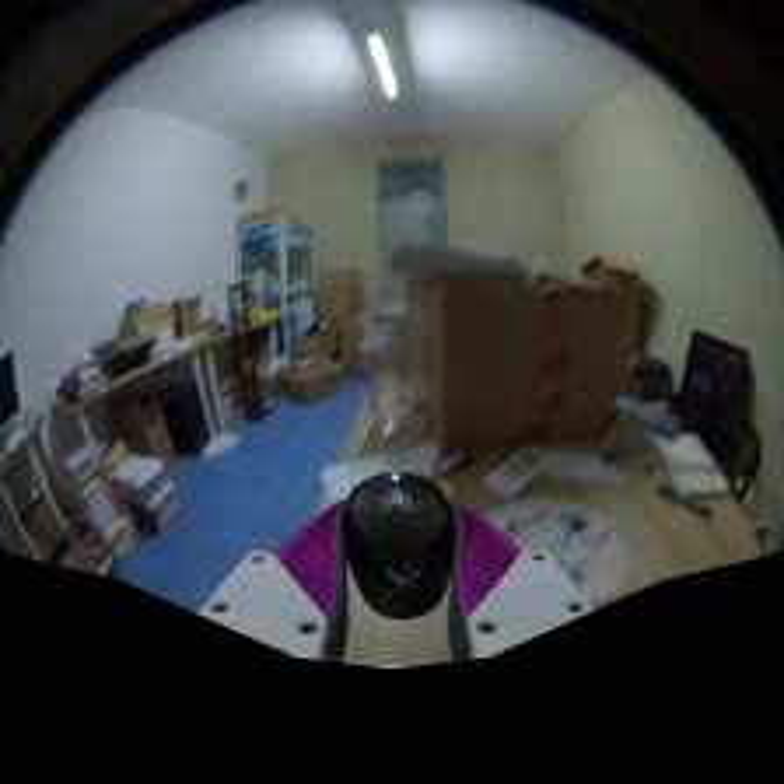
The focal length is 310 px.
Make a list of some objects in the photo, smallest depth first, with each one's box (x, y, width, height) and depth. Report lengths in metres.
1. round white plate: [486, 497, 140, 109]; 0.317 m
2. white paper: [322, 441, 119, 63]; 0.493 m
3. cardboard box: [406, 273, 224, 175]; 0.502 m
4. white paper: [542, 448, 84, 35]; 0.503 m
5. cardboard box: [108, 396, 67, 70]; 1.434 m
6. cardboard box: [581, 256, 63, 94]; 1.676 m
7. black computer tower: [164, 385, 46, 70]; 1.738 m
8. cardboard box: [175, 298, 25, 42]; 1.985 m
9. cardboard box: [276, 357, 67, 45]; 2.623 m
10. cardboard box: [294, 329, 42, 31]; 3.092 m
11. cardboard box: [315, 270, 49, 59]; 3.146 m
12. cardboard box: [332, 318, 32, 60]; 3.201 m

